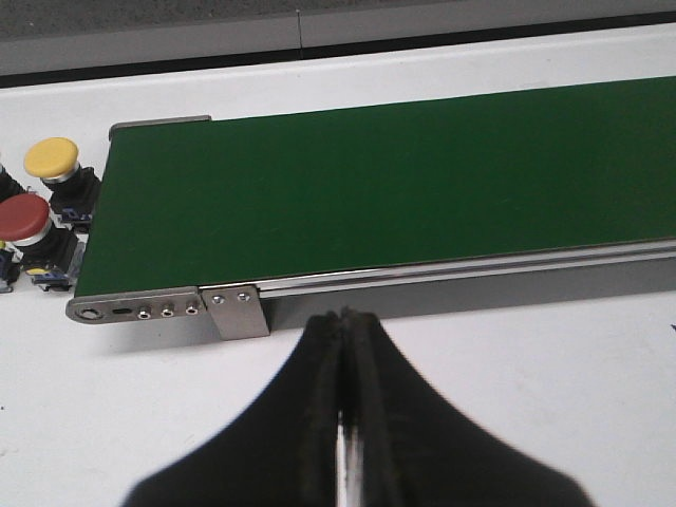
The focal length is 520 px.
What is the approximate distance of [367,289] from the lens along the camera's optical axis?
389 millimetres

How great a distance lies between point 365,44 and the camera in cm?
56.4

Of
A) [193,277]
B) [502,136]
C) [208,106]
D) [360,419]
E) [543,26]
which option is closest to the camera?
[360,419]

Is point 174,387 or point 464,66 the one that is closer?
point 174,387

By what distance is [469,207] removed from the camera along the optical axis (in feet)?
1.126

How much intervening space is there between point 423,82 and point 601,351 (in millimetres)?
305

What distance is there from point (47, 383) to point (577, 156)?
0.397m

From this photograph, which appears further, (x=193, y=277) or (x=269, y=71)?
(x=269, y=71)

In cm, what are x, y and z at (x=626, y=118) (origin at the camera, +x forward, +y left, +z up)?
(38.7, -21.3, 8.2)

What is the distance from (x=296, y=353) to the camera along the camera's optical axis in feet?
0.323

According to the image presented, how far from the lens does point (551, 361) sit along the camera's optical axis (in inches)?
13.79

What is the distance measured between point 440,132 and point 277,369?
0.208 metres

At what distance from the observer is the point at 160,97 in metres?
0.527

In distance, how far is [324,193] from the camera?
356 mm

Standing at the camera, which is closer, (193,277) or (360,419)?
(360,419)

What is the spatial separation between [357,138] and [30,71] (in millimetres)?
383

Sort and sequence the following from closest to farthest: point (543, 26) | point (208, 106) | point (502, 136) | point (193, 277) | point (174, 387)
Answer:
1. point (193, 277)
2. point (174, 387)
3. point (502, 136)
4. point (208, 106)
5. point (543, 26)

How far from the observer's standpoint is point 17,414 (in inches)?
13.46

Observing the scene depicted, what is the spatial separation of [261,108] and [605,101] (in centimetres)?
30.4

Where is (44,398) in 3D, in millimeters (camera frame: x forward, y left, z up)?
(347, 196, -112)

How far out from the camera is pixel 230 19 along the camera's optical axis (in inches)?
20.30

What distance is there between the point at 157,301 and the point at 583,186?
285 mm

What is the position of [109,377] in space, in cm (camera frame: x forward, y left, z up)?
(35.4, 15.6, -10.0)
